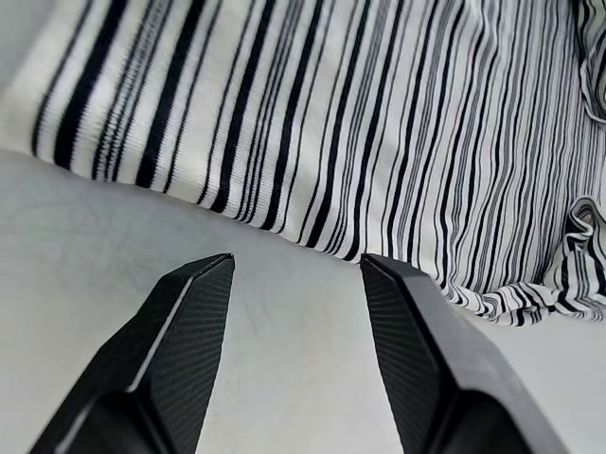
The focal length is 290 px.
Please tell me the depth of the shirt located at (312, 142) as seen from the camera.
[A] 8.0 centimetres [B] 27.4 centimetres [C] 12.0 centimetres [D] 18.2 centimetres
C
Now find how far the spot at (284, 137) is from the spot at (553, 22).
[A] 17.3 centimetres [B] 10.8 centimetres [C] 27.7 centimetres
C
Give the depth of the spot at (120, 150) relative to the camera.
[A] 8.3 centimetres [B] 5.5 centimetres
A
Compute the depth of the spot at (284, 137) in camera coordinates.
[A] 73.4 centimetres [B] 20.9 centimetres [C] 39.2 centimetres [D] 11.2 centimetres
D
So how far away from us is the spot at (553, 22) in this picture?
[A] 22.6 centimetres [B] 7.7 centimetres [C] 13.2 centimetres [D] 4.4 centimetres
A
